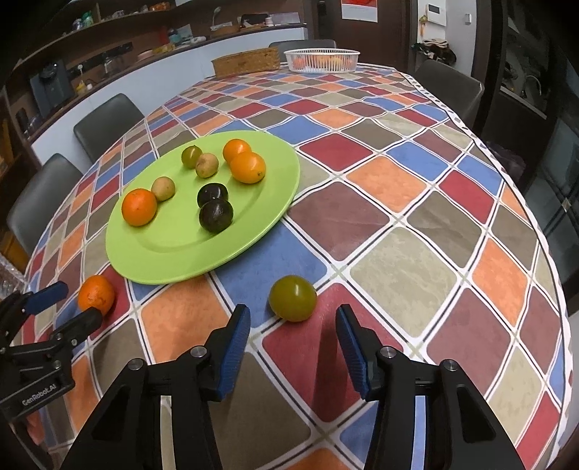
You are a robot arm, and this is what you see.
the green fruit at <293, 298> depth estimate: 12 cm.
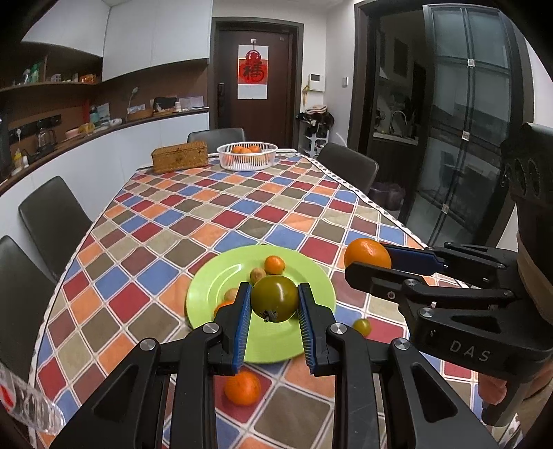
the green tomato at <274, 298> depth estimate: 10 cm.
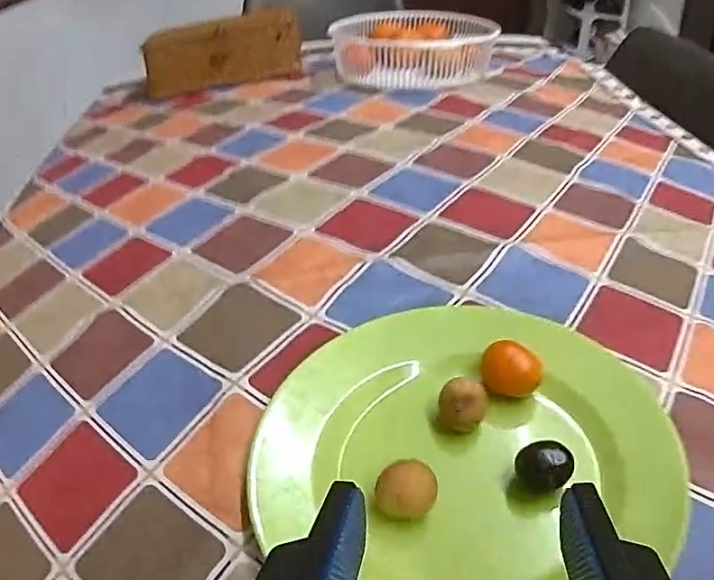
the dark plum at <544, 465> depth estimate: 24 cm.
